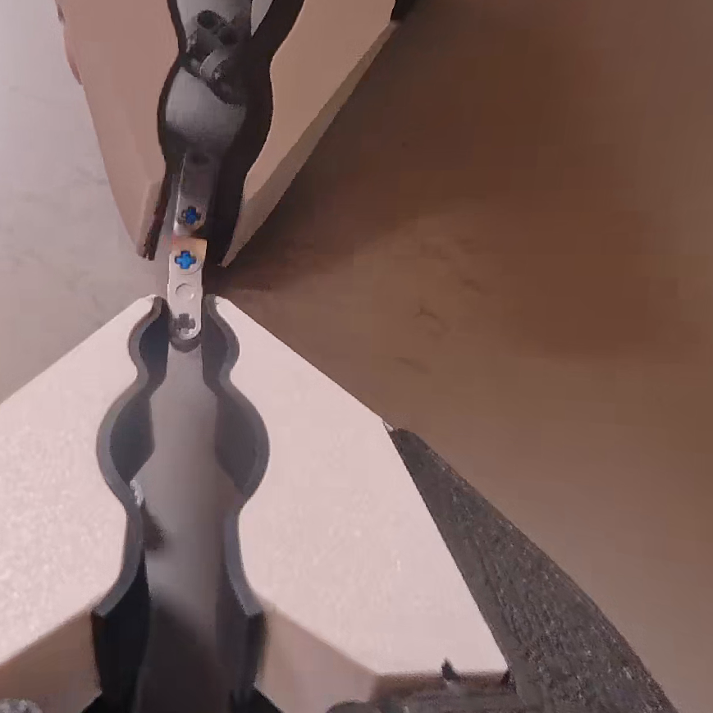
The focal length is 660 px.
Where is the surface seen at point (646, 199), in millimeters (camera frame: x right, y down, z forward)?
(79, -45, 223)

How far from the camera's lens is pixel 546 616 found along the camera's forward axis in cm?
7.7

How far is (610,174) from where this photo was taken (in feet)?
0.728

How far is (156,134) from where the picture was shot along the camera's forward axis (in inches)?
5.15

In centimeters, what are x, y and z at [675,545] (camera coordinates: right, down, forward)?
(7.5, 4.8, 19.2)

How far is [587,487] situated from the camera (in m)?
0.189

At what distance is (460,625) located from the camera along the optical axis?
7.4 centimetres

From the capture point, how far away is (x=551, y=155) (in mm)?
218

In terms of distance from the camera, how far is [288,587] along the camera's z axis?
0.238 ft

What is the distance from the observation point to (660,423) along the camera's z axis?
0.202 meters

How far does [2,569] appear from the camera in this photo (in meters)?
0.066
